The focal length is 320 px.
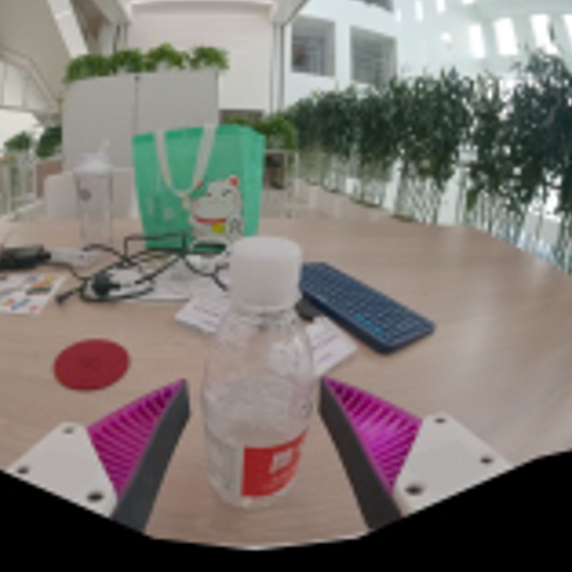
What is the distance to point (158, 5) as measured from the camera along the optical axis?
4023 millimetres

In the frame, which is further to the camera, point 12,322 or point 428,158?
point 428,158

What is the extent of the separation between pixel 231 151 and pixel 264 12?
6787mm

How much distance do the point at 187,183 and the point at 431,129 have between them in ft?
8.361

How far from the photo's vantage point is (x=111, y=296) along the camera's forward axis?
1.314 feet

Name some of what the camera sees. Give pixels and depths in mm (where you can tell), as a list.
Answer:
- table [486, 311]: 472 mm
- water bottle [256, 395]

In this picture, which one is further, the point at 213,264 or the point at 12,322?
the point at 213,264

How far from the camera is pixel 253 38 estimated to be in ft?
16.204

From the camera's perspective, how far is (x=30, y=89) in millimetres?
3340

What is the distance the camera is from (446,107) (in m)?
2.137

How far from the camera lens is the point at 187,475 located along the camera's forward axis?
0.192 m

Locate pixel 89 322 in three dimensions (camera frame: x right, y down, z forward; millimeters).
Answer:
(-250, 52, 351)

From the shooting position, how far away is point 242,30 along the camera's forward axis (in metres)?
4.815

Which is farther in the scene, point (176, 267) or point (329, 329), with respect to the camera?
point (176, 267)

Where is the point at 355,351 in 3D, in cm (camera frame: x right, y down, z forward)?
(8.1, 7.7, 36.0)

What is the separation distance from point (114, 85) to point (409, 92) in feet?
9.200

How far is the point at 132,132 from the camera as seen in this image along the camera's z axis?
2.416 meters

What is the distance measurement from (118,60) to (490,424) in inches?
135.16
